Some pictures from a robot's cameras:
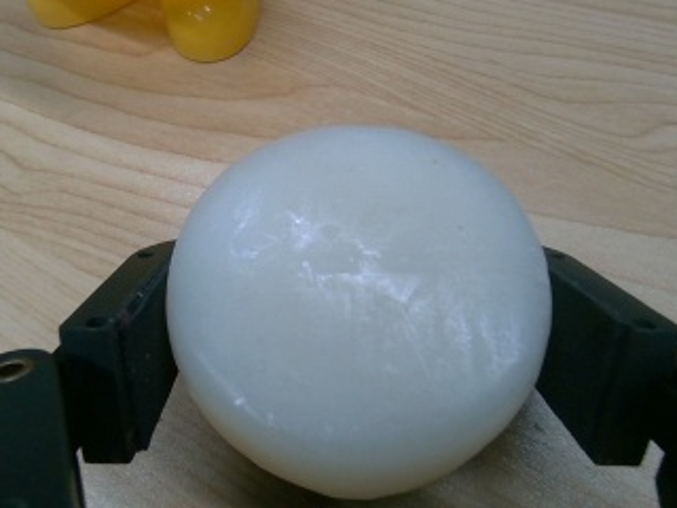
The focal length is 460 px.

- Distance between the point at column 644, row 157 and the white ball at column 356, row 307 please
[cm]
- 10.7 centimeters
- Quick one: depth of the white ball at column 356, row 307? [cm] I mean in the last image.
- 6.7 centimeters
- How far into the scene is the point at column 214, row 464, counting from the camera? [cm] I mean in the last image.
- 9.4 centimeters
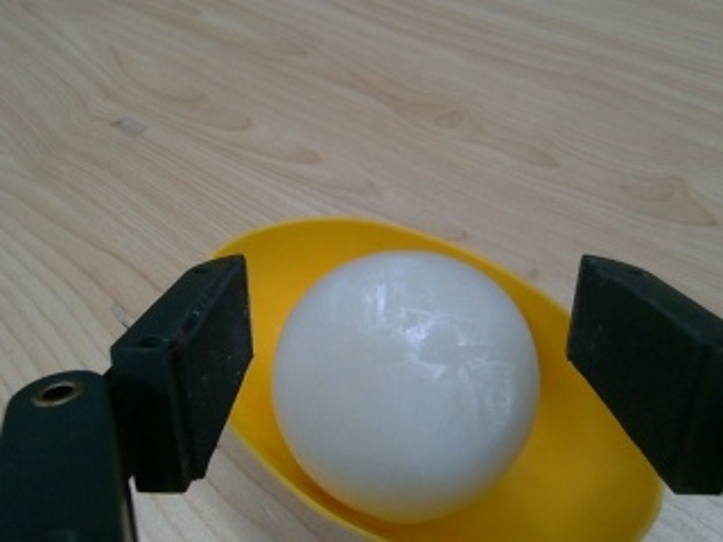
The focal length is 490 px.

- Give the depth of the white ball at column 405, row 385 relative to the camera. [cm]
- 10.9 centimeters
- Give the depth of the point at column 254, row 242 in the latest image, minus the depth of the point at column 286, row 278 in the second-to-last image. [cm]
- 8.1 centimeters
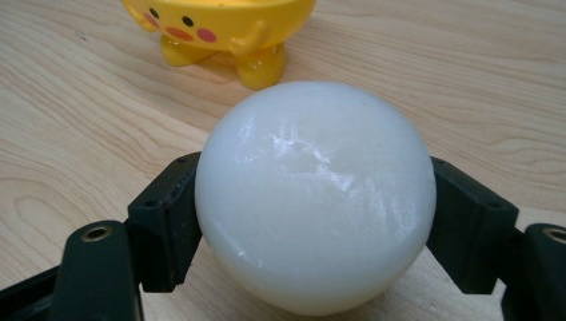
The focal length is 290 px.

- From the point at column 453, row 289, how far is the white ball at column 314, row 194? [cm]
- 8.8 centimeters
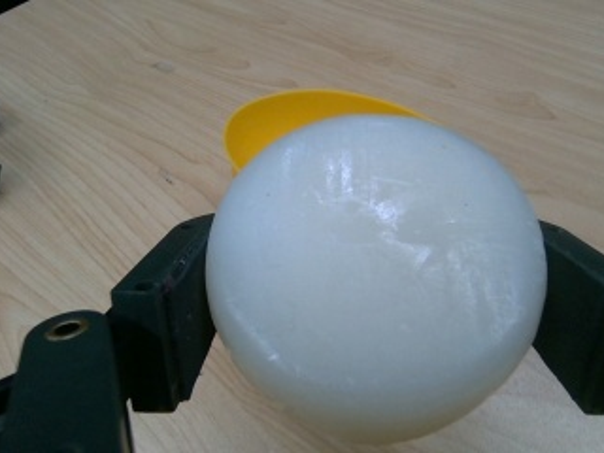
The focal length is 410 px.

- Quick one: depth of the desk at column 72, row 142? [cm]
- 29.9 centimeters
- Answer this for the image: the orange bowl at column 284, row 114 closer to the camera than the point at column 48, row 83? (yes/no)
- yes
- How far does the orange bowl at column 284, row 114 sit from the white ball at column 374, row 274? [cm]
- 15.7 centimeters
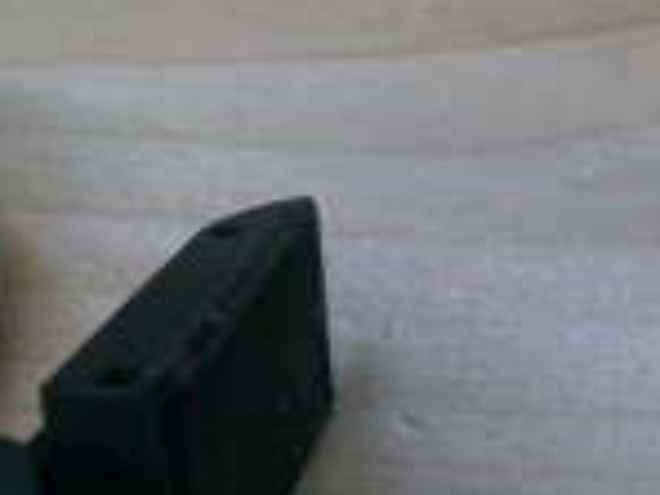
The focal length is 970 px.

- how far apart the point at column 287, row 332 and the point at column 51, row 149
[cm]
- 5.9 centimeters
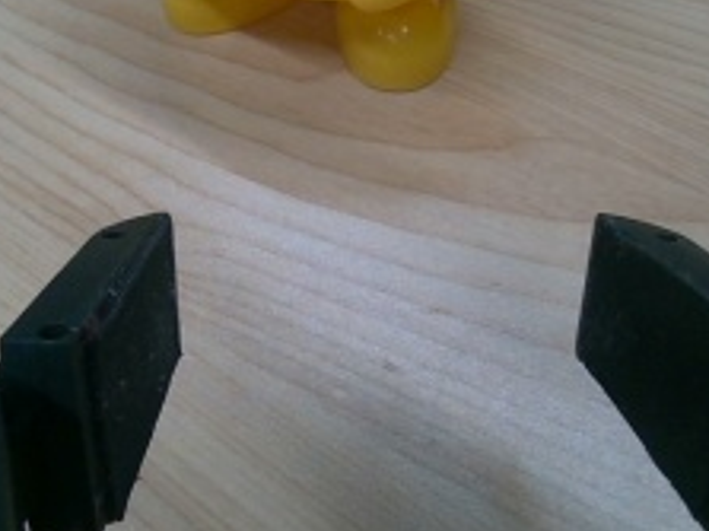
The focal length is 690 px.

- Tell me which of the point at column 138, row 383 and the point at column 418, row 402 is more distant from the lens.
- the point at column 418, row 402
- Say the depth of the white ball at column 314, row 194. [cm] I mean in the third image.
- 6.8 centimeters
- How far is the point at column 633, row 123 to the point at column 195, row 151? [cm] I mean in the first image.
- 12.5 centimeters
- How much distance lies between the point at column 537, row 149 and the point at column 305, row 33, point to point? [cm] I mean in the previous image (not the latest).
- 3.6 centimeters
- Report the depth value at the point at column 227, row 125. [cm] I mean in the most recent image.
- 17.8 centimeters
